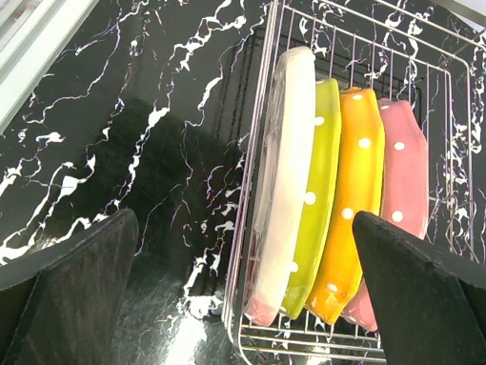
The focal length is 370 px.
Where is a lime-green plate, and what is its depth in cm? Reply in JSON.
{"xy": [326, 137], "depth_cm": 22.5}
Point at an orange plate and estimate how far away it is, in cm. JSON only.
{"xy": [362, 136], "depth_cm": 23.5}
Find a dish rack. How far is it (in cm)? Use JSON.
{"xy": [367, 41], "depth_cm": 51.1}
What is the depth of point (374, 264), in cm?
12.6
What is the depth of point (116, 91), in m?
0.38
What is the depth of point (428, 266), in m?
0.09
